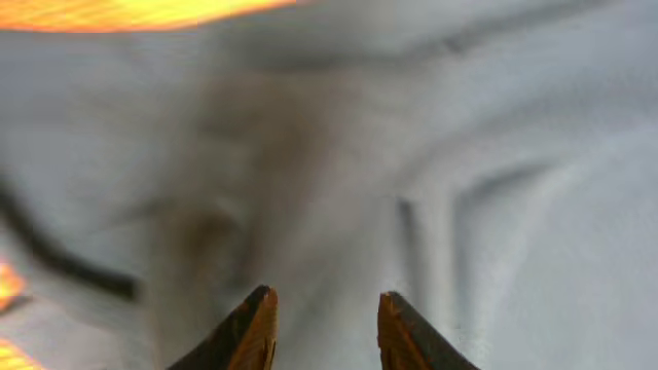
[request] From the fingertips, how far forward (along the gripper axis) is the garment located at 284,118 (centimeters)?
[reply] 10.5
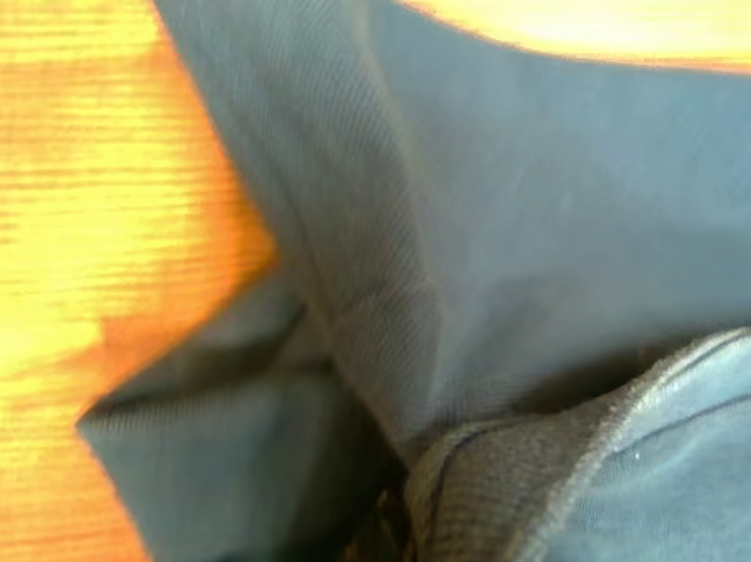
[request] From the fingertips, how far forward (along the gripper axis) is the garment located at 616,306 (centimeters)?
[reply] 10.9
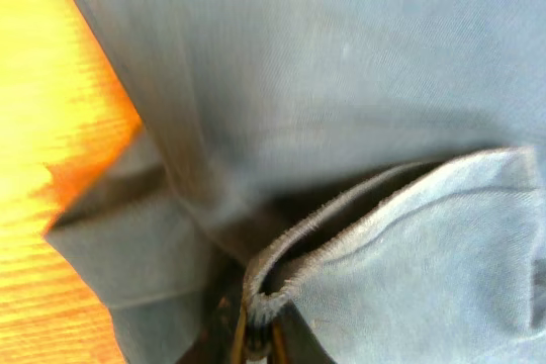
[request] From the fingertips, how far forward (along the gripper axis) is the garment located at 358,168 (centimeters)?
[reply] 9.7
